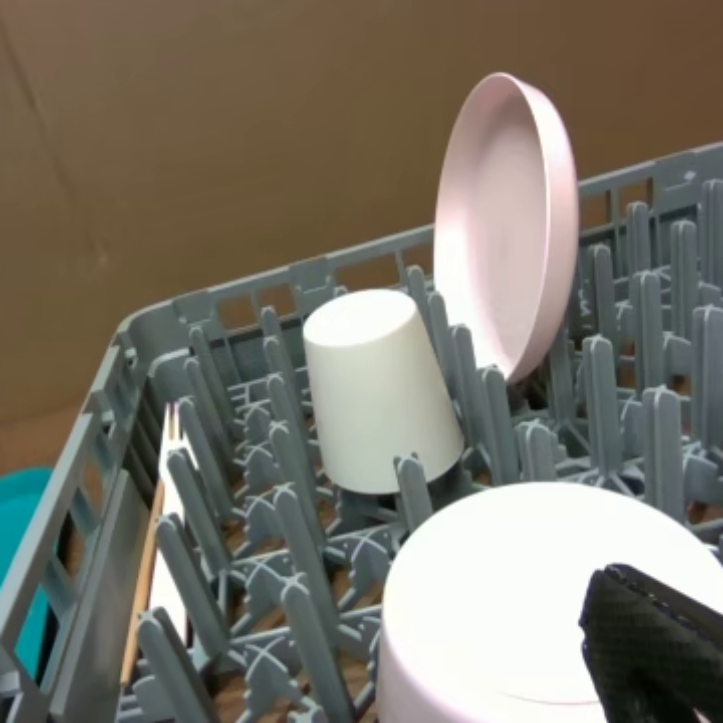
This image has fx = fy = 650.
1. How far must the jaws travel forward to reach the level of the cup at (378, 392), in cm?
19.8 centimetres
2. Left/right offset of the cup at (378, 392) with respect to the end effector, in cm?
4.6 centimetres right
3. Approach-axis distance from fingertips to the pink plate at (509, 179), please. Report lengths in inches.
13.1 inches
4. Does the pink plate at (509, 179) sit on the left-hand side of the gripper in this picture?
No
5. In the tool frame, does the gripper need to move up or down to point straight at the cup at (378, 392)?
Down
